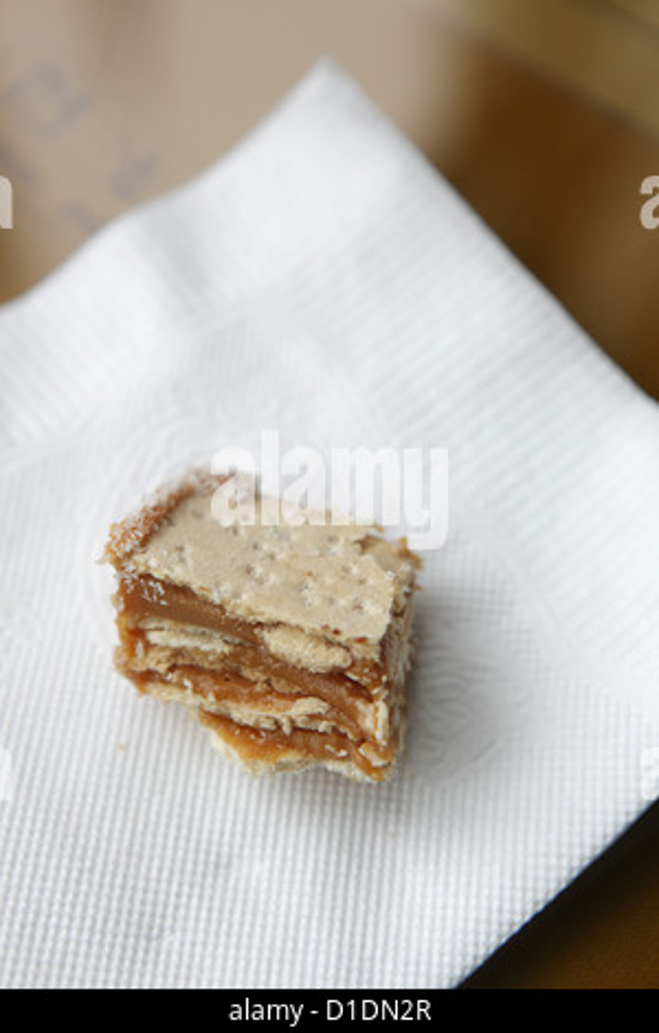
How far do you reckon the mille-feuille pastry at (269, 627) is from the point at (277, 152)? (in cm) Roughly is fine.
10 centimetres
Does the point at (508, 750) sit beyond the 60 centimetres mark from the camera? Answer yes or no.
no
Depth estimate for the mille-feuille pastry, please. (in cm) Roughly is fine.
27 centimetres
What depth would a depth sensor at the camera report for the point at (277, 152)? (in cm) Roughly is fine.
32 centimetres
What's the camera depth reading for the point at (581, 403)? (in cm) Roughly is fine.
30 centimetres
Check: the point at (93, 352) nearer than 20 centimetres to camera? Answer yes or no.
no
